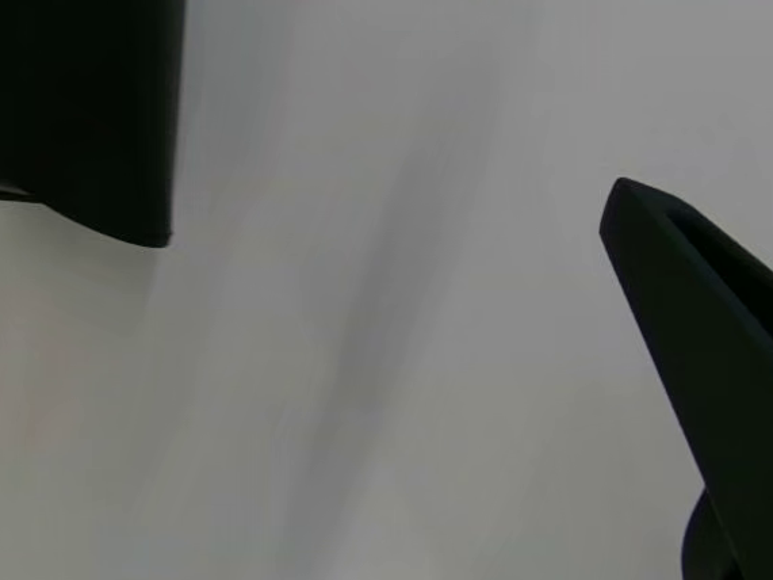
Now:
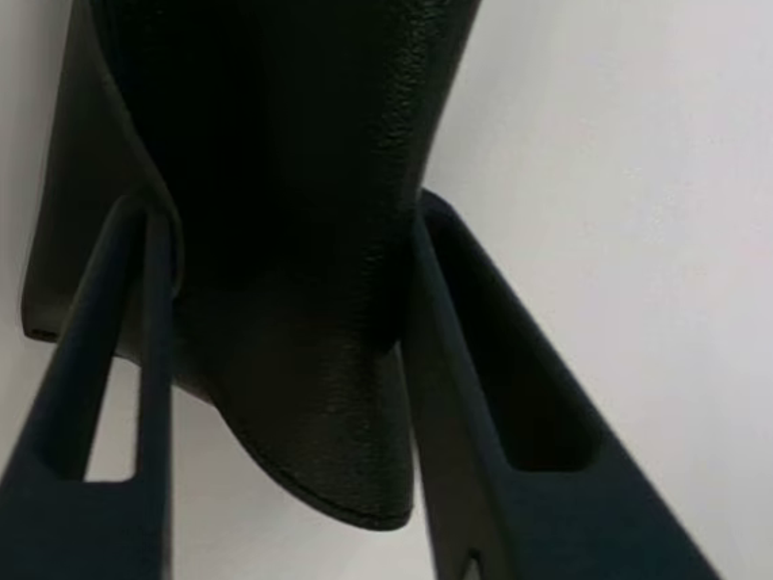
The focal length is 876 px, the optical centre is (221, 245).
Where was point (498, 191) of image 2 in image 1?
[264, 68]
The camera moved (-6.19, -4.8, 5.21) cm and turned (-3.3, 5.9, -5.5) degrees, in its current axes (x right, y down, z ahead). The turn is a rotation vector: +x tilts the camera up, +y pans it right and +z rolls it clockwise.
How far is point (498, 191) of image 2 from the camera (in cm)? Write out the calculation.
Same point in image 1: (264, 68)
Lens distortion: small
Corrected for the turn = (264, 68) rotated by (3.3, -5.9, 5.5) degrees = (193, 16)
Parallax in x = 193 - 498 = -305 px
Pixels from centre = 193 - 221 = -28 px
Depth = (focal length × move right - pixels from centre × move ahead) / parallax = (876 × (-6.19) - (-28) × 5.21) / (-305) = (-5422.44 - (-145.88)) / (-305) = -5276.56 / (-305) = 17.3 cm
